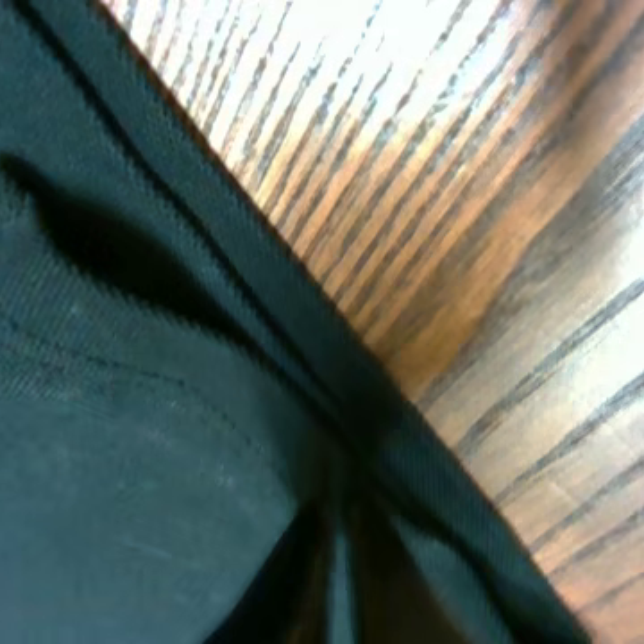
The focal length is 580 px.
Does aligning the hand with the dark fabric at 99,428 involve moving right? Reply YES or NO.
NO

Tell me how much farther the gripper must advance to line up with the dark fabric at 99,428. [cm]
2.1 cm

